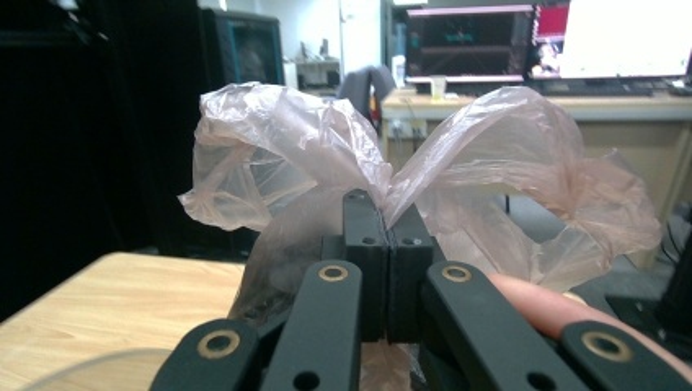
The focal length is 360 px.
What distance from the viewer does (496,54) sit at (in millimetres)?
1682

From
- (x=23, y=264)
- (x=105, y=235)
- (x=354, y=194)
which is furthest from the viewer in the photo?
(x=105, y=235)

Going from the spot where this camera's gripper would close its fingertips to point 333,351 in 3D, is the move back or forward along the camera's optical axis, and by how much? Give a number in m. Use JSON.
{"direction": "back", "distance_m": 0.061}

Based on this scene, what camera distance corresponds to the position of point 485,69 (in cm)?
171.3

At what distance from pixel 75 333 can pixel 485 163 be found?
1.893 ft

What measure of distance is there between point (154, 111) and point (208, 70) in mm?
287

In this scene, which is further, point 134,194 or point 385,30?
point 385,30

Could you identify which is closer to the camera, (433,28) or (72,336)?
(72,336)

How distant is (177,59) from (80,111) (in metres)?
0.387

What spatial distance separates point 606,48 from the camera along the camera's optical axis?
5.100 ft

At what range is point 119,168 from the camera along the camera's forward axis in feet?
4.628

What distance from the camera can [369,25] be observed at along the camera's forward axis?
14.113 feet

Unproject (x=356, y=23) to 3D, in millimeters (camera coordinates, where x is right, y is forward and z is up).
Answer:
(150, 4353, 2138)

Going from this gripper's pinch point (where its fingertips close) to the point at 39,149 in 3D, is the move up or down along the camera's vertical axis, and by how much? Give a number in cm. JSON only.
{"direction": "up", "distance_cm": 16.6}

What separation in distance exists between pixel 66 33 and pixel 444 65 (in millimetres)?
1528

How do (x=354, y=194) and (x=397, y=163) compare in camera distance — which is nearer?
(x=354, y=194)

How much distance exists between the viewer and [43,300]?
0.545 meters

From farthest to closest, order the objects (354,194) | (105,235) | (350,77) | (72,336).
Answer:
(350,77) → (105,235) → (72,336) → (354,194)

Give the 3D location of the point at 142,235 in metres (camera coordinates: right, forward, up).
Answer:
(-0.886, 1.548, -0.171)

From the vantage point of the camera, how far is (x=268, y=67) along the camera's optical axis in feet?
5.804

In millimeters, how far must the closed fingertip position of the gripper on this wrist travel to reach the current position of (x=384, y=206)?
11

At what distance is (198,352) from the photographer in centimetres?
5.4

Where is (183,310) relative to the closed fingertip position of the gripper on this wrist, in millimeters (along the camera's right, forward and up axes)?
(-238, 390, -154)

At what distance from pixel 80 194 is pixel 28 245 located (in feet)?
0.746

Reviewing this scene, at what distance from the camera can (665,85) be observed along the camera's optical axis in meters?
1.510

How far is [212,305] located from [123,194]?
118.4 centimetres

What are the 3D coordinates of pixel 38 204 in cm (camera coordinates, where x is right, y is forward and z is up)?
(-102.9, 118.0, -2.6)
